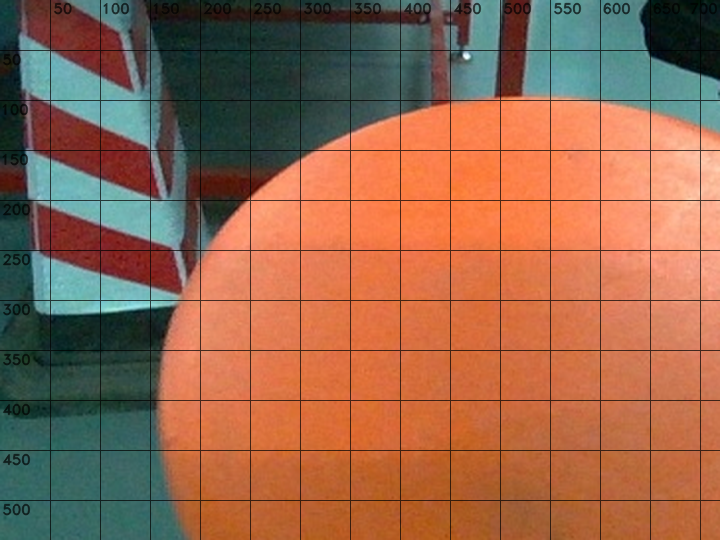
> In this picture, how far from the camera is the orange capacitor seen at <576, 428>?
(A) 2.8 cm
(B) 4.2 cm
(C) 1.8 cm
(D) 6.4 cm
D
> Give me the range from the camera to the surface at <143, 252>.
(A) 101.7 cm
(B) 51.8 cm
A
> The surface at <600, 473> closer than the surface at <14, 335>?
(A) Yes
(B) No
A
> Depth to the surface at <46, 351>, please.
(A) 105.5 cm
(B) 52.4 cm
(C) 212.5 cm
A
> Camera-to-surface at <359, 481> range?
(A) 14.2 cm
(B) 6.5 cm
B
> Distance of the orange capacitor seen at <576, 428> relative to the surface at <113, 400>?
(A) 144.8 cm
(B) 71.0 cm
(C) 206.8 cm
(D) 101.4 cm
D
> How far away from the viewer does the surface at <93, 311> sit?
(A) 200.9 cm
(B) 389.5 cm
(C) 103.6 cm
C
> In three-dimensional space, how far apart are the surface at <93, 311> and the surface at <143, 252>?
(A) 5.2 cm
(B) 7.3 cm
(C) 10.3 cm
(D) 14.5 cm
C
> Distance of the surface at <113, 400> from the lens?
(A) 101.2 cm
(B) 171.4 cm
A
